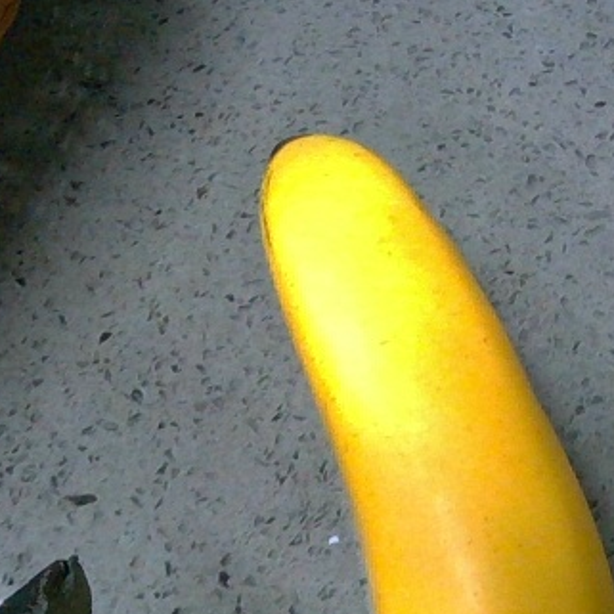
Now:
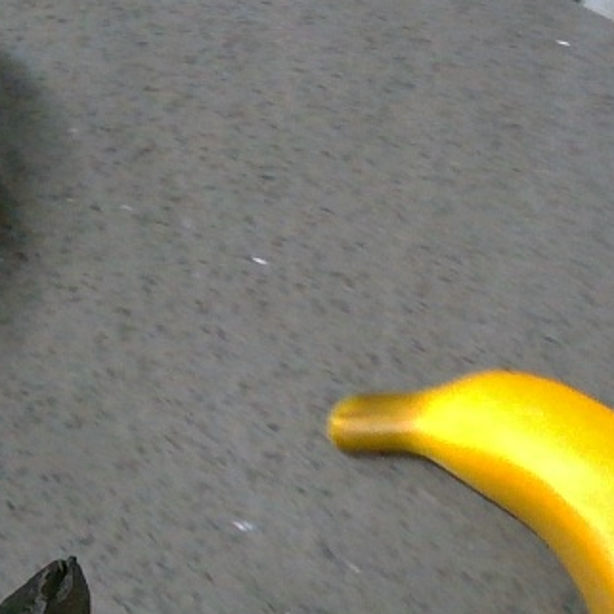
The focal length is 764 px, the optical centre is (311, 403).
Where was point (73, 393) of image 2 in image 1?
[338, 93]
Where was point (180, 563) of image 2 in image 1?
[529, 264]
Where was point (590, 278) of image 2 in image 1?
out of view
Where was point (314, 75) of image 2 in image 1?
out of view
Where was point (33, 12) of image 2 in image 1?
out of view
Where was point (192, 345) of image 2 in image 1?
[468, 26]
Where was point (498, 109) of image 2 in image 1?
out of view
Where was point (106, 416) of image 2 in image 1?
[386, 114]
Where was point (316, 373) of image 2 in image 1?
out of view
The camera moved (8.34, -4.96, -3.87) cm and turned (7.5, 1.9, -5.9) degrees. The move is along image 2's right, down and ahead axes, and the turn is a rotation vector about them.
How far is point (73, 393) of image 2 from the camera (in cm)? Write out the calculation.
Same point in image 1: (338, 93)
Lens distortion: small
Corrected for the turn = (338, 93) rotated by (-7.5, -1.9, 5.9) degrees = (337, 207)
Shift in x = 337 - 73 = 264 px
Pixels from centre = 337 - 311 = 26 px
Depth = (focal length * move right - pixels from centre * move ahead) / shift = (764 * 8.34 - 26 * (-3.87)) / 264 = (6371.76 - (-100.62)) / 264 = 6472.38 / 264 = 24.5 cm
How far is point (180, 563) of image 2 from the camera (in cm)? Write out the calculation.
Same point in image 1: (529, 264)
Lens distortion: small
Corrected for the turn = (529, 264) rotated by (-7.5, -1.9, 5.9) degrees = (507, 387)
Shift in x = 507 - 180 = 327 px
Pixels from centre = 507 - 311 = 196 px
Depth = (focal length * move right - pixels from centre * move ahead) / shift = (764 * 8.34 - 196 * (-3.87)) / 327 = (6371.76 - (-758.52)) / 327 = 7130.28 / 327 = 21.8 cm
